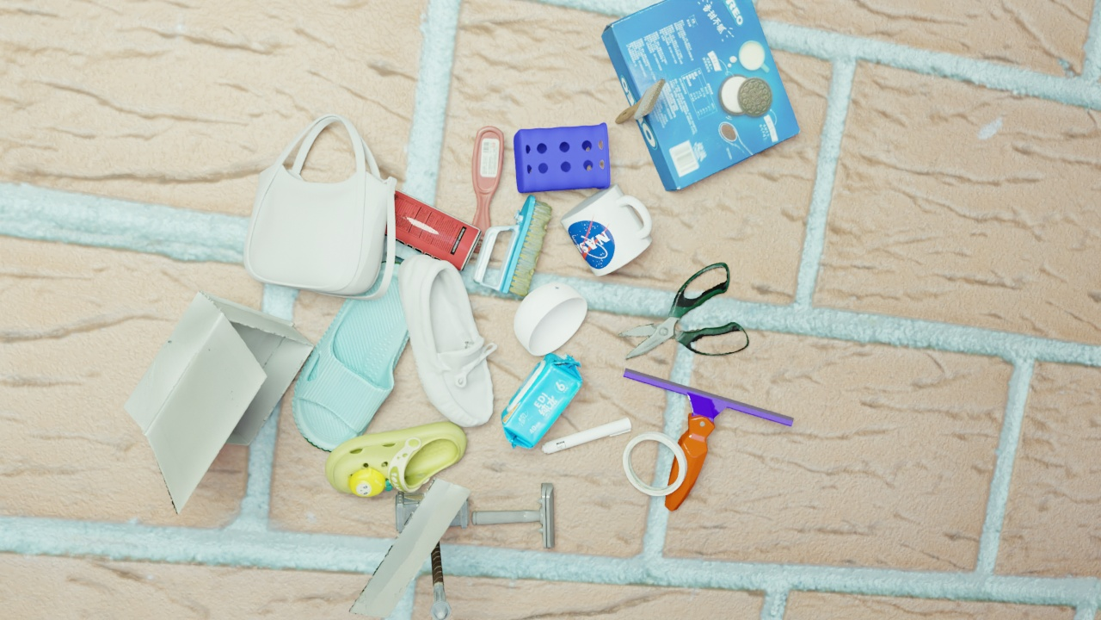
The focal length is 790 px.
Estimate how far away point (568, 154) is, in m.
1.00
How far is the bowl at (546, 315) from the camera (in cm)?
106.2
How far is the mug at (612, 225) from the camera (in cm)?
104.8
